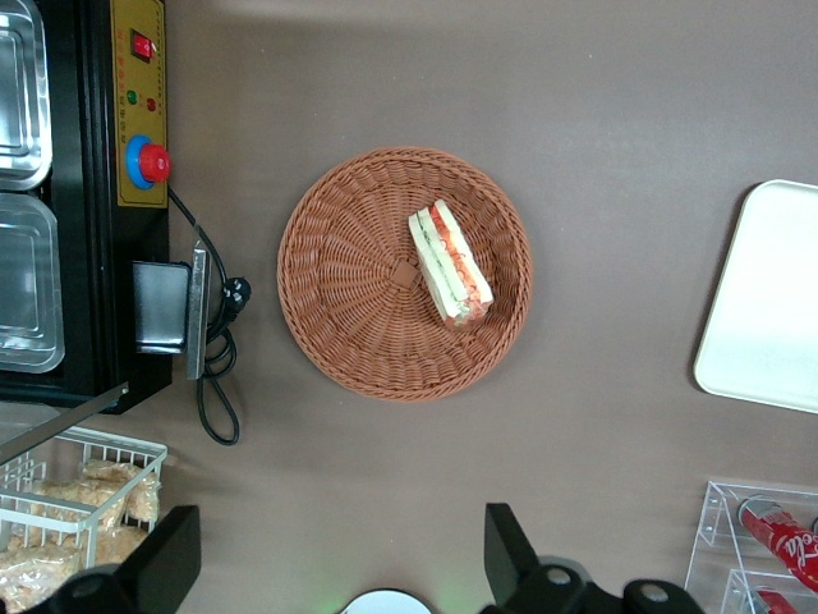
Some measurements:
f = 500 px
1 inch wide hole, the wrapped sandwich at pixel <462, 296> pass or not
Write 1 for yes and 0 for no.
0

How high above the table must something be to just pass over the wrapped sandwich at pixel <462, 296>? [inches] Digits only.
4.4

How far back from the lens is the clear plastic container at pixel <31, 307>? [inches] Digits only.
20.5

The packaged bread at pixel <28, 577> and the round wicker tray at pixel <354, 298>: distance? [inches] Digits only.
18.3

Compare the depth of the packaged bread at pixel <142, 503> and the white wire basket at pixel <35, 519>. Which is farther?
packaged bread

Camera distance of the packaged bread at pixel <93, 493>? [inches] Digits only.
24.1

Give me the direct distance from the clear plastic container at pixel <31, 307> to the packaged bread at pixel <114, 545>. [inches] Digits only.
13.0

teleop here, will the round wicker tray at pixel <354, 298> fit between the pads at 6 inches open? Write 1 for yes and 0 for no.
0

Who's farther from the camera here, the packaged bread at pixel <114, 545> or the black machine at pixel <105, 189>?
packaged bread

